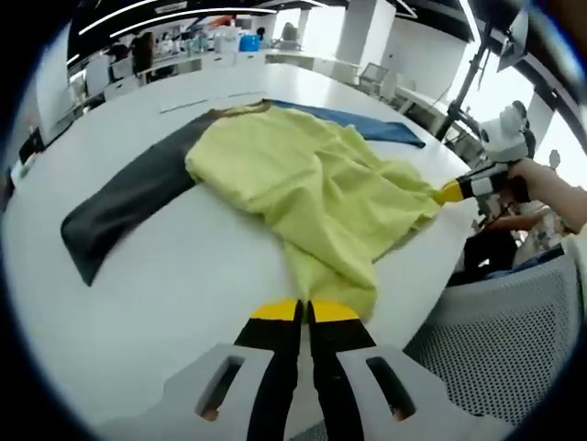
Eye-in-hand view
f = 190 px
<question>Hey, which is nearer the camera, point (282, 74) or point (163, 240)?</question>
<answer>Point (163, 240), I think.</answer>
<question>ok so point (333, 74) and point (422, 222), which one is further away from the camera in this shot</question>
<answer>Point (333, 74) lies farther out.</answer>
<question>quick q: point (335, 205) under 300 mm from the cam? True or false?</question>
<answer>True</answer>
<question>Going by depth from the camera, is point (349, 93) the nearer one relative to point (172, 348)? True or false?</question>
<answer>False</answer>
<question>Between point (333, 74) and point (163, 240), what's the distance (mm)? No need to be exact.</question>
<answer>My estimate is 3470 mm.</answer>
